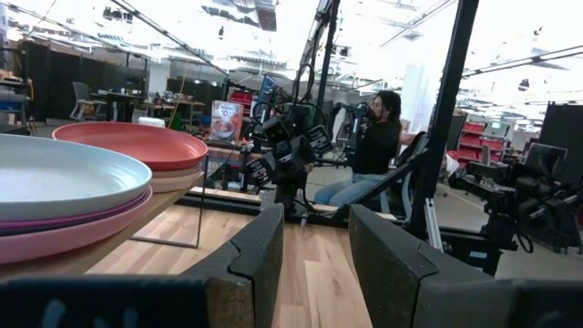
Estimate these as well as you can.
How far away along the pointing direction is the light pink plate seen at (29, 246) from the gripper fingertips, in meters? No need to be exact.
Roughly 0.05 meters ahead of the tips.
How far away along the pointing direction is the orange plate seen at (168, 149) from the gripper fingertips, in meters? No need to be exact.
Roughly 0.36 meters ahead of the tips.
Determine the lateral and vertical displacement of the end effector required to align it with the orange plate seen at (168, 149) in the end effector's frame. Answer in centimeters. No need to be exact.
It's 21 centimeters to the left and 8 centimeters down.
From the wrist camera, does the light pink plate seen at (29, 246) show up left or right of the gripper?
Left, no doubt.
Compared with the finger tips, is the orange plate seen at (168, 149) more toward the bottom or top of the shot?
The orange plate seen at (168, 149) is nearer the top of the shot than the finger tips.
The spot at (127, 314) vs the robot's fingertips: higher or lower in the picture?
In the picture, the spot at (127, 314) appears lower than the robot's fingertips.
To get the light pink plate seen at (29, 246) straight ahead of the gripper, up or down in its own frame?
The gripper should go down.
